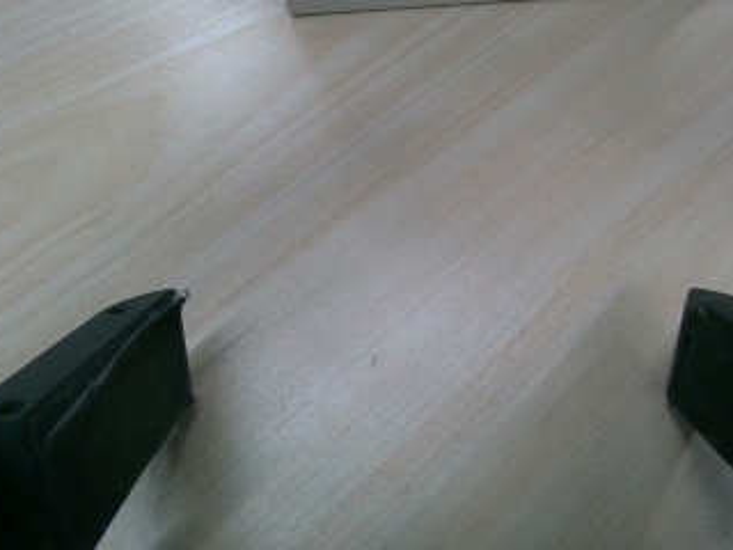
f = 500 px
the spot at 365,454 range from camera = 94 millimeters
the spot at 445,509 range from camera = 89 millimeters
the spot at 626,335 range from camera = 103 millimeters
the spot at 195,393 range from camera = 100 millimeters
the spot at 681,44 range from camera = 142 millimeters
